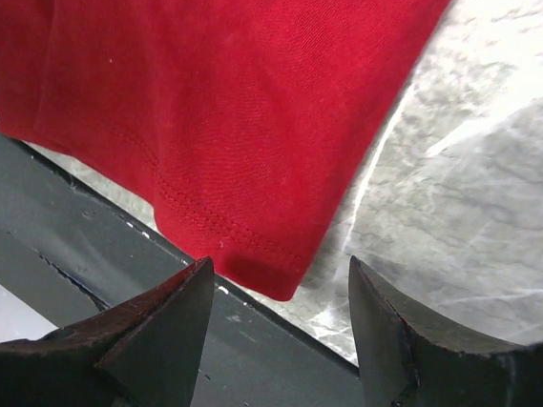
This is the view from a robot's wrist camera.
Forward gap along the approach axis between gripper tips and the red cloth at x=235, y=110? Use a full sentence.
The approach-axis offset between the TCP and the red cloth at x=235, y=110 is 4.5 centimetres.
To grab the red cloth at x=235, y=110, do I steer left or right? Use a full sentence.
To reach the red cloth at x=235, y=110, the hand has to go left.
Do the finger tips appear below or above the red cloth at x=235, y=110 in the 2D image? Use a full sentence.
The finger tips appear below the red cloth at x=235, y=110 in the 2D image.
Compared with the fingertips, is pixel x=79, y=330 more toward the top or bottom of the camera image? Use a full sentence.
Pixel x=79, y=330 is nearer the bottom of the camera image than the fingertips.
